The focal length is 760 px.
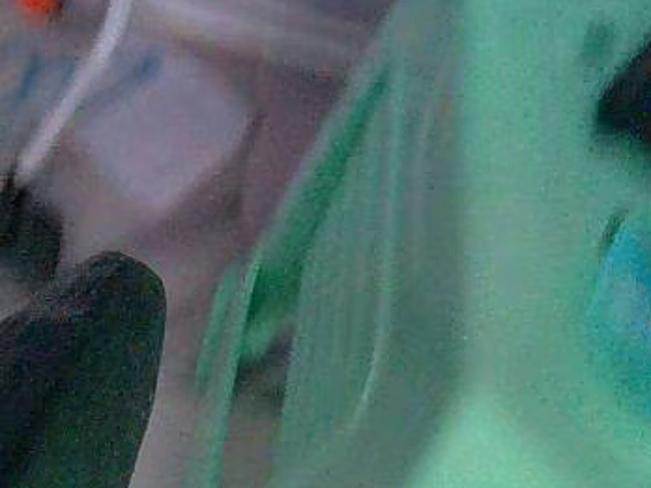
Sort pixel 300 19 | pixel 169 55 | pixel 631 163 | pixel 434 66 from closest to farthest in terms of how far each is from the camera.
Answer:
pixel 631 163
pixel 434 66
pixel 300 19
pixel 169 55

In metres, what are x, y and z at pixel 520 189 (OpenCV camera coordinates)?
(0.053, -0.015, 0.202)

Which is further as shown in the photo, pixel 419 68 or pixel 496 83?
pixel 419 68

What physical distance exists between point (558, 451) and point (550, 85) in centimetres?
11.2

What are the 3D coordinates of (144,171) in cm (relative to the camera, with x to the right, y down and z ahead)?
(-20.8, -8.5, 89.0)

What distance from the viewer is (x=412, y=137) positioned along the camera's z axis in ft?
0.89

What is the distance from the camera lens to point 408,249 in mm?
242

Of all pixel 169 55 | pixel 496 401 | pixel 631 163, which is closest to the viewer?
pixel 496 401

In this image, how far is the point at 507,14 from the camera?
0.792 ft

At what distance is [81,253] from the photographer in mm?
824

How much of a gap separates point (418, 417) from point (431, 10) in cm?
16.0

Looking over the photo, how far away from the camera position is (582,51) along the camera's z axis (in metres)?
0.24

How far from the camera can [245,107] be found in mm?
962

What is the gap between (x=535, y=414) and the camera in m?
0.17

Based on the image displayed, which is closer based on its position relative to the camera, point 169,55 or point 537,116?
point 537,116

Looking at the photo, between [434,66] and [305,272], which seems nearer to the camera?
[434,66]

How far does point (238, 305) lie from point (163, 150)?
432 millimetres

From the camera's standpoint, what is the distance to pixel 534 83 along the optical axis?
0.23 metres

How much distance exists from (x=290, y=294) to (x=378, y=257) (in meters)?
0.24

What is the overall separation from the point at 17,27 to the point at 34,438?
1006mm

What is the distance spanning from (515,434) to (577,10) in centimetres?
15.0

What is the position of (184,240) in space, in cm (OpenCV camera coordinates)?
(-15.7, -0.5, 85.8)

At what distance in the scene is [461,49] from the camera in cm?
24.1
